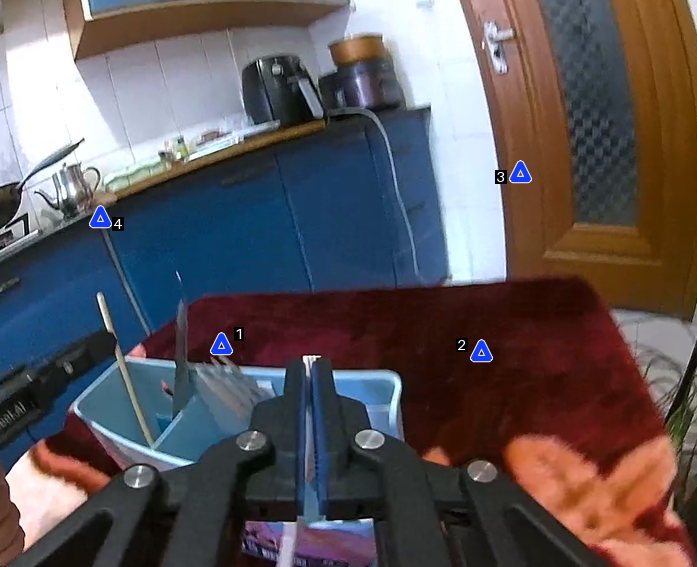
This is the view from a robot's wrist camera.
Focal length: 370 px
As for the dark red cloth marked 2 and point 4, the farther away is point 4.
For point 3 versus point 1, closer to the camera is point 1.
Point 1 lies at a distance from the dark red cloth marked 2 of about 11.3 inches.
